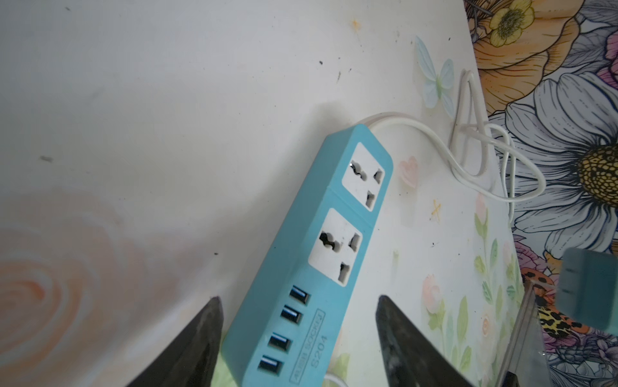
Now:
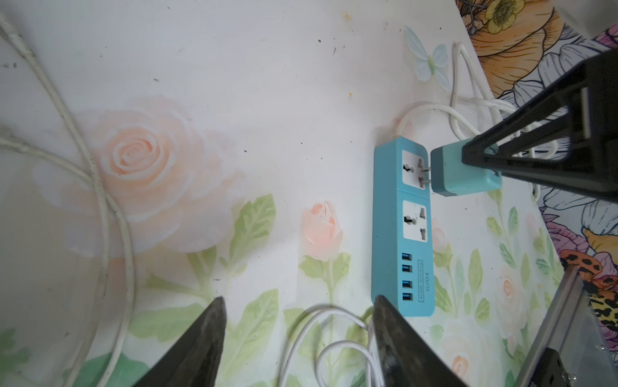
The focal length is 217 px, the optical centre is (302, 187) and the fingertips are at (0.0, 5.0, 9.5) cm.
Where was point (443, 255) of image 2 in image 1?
[437, 315]
